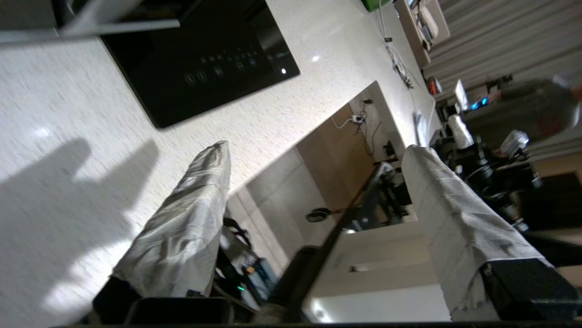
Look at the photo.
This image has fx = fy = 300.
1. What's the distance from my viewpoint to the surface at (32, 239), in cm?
21.9 cm.
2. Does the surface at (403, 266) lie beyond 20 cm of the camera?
Yep.
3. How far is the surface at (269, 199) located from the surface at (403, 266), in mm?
1101 mm.
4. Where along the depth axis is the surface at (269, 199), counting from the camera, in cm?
148.2 cm.
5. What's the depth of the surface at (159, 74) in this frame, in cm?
32.4 cm.
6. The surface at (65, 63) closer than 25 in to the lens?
Yep.
